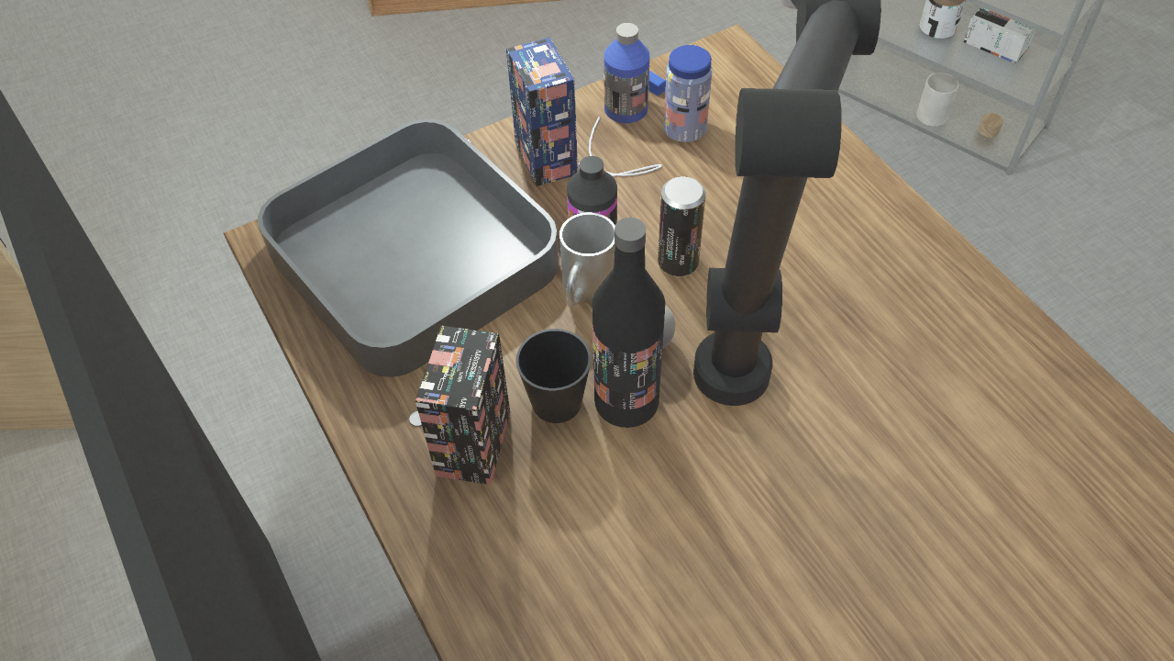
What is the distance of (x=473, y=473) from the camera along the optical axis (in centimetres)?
118.3

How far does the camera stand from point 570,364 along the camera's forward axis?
1247mm

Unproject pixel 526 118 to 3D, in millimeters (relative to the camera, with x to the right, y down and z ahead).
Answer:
(-80, -276, 1401)

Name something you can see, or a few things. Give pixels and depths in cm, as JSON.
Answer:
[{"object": "mug", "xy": [582, 266], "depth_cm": 129.4}]

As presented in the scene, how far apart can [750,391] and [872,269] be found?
0.271 m

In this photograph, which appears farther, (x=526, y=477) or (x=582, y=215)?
(x=582, y=215)

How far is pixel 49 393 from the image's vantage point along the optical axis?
2.098 m

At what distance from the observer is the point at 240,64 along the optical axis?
2.877 metres

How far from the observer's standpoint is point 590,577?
1.132 m

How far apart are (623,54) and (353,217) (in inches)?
16.78

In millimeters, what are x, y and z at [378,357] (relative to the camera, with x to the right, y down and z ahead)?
(-245, 32, 1257)

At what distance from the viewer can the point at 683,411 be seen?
1.252 m

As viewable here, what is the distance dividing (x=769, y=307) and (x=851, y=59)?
1898mm

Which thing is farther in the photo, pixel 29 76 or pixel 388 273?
pixel 29 76

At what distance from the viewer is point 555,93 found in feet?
4.437

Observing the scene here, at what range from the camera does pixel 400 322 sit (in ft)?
4.374

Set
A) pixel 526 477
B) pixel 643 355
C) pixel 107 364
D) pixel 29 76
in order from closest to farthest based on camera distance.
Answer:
1. pixel 107 364
2. pixel 643 355
3. pixel 526 477
4. pixel 29 76

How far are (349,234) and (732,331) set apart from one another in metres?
0.551
